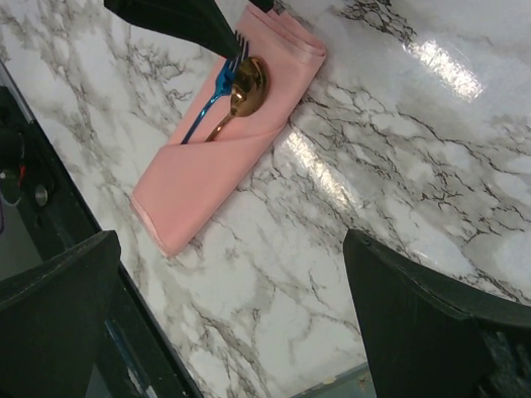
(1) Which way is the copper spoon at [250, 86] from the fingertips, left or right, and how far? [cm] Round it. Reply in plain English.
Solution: The side offset from the fingertips to the copper spoon at [250, 86] works out to 1cm right.
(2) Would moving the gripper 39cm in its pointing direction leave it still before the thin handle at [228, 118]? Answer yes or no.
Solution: no
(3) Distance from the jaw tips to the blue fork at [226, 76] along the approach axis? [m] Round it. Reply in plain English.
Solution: The along-axis distance from the fingertips to the blue fork at [226, 76] works out to 0.22m.
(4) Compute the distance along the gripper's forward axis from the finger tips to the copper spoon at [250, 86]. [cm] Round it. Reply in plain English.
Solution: Looking down the gripper's axis, the fingertips are behind the copper spoon at [250, 86] by 19cm.
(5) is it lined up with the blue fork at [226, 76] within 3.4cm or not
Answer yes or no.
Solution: no
